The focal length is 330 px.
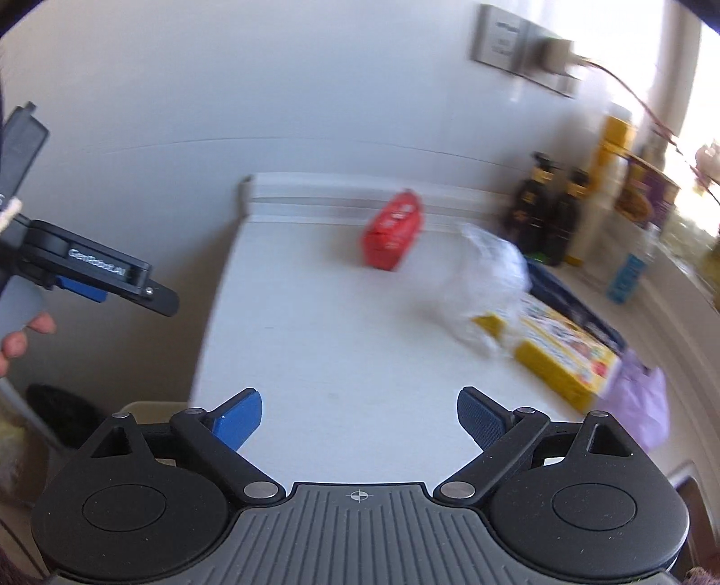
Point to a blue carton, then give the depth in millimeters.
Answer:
[625,279], 379 millimeters

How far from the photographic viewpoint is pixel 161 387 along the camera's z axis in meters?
0.708

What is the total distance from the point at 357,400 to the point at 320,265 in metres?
0.203

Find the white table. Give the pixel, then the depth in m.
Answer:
[314, 351], 0.318 m

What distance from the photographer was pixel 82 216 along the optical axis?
0.396 meters

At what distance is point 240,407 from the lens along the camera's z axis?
0.349ft

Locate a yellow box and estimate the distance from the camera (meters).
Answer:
(563,355), 0.305 meters

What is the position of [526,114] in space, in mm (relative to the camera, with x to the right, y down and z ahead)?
(246, -298, 383)

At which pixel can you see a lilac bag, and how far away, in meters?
(639, 404), 0.242 meters

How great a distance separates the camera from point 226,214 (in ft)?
1.477

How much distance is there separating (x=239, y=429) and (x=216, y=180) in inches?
16.38

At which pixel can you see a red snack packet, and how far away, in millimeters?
(393,236), 394 millimeters

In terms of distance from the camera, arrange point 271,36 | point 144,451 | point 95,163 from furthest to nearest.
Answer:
point 95,163, point 271,36, point 144,451

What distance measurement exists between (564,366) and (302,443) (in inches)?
10.41

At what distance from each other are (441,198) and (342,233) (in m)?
0.160

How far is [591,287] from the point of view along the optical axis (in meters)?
0.446

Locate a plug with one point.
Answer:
(557, 56)

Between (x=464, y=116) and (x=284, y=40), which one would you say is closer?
(x=284, y=40)

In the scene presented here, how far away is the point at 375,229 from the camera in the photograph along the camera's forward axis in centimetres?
39.9

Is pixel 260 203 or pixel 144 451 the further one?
pixel 260 203

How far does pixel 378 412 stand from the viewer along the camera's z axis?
0.912 ft

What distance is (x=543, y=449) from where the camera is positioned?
79 mm

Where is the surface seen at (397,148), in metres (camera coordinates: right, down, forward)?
(0.050, -0.231, 0.417)
